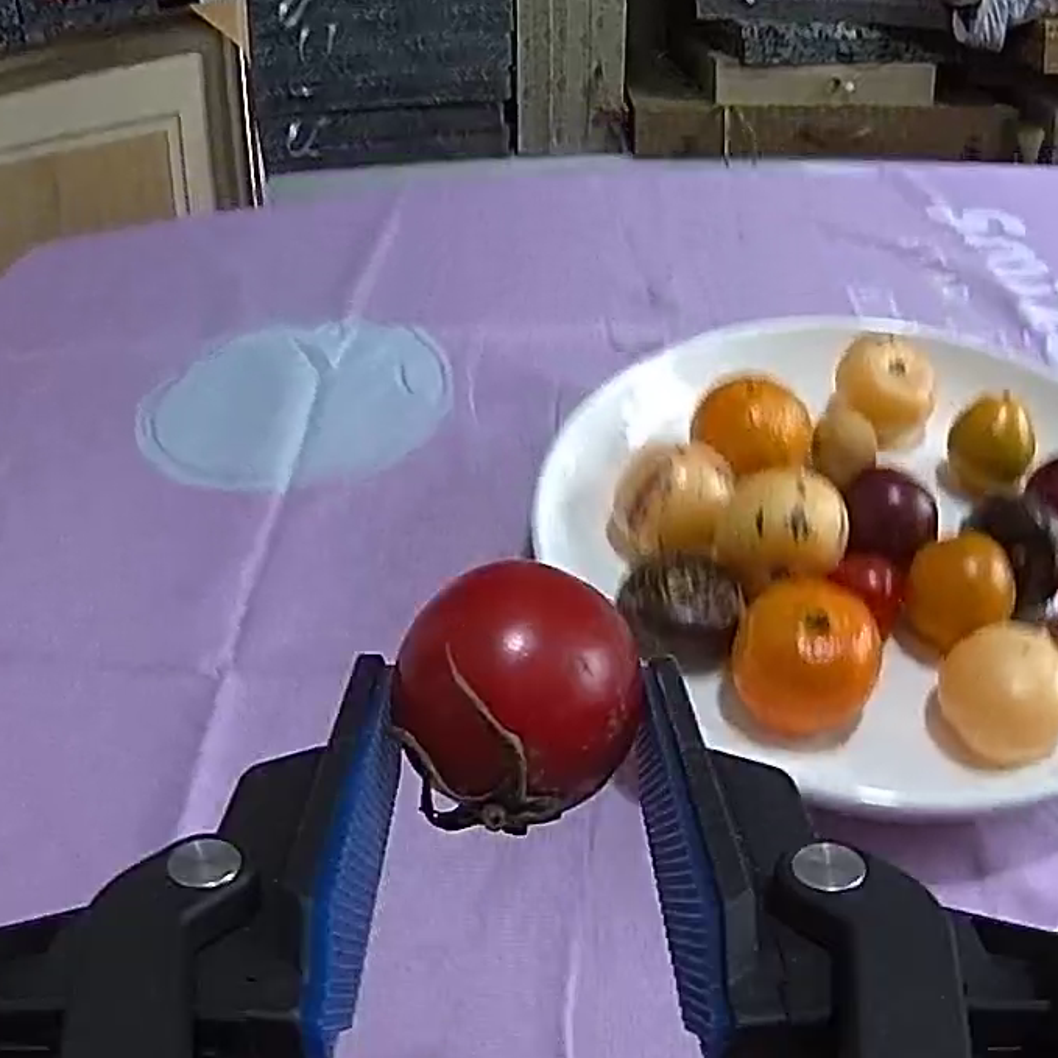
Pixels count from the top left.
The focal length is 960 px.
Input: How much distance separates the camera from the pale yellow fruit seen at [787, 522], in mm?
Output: 295 mm
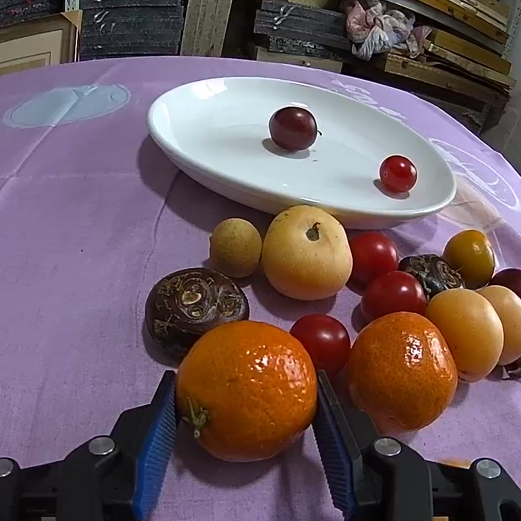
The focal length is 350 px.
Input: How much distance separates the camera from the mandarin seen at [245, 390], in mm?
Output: 91 mm
